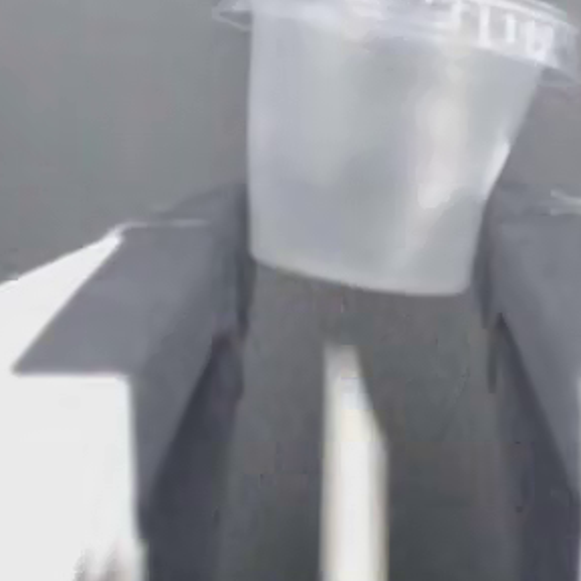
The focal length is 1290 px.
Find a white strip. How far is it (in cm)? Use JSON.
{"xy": [352, 432], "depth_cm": 32.7}
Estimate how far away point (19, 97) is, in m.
0.43
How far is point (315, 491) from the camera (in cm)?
31.6
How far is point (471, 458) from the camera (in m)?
0.32
